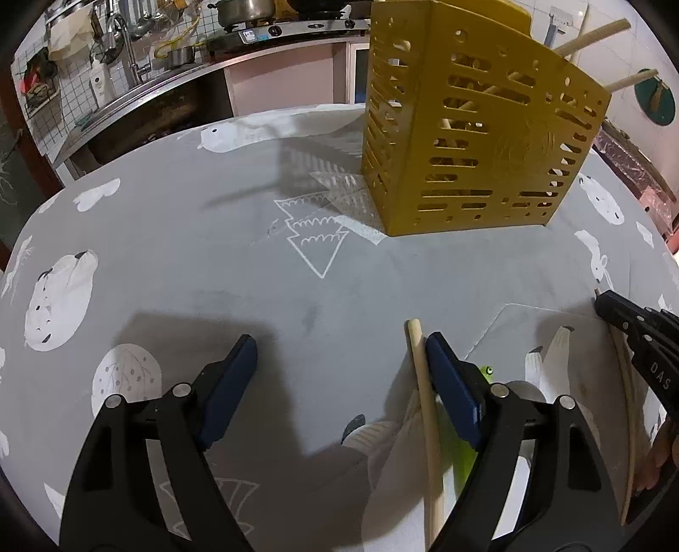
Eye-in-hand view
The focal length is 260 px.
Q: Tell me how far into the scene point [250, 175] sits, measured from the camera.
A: 182 millimeters.
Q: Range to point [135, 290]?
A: 128 millimeters.
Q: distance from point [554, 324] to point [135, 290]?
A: 261 millimeters.
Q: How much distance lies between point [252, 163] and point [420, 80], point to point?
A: 151 millimeters.
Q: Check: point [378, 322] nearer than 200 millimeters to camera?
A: Yes.
